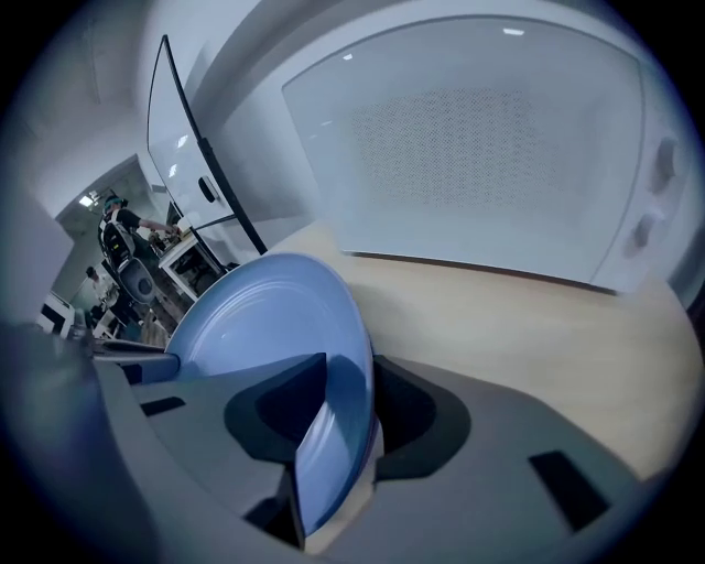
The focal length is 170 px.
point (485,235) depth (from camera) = 14.3 centimeters.
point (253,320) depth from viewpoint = 15.8 centimeters.
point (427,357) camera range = 13.5 centimeters.
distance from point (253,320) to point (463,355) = 20.7 centimeters.
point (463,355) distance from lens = 12.5 centimeters.
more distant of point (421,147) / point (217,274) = Point (217,274).
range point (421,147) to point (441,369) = 19.7 centimeters.
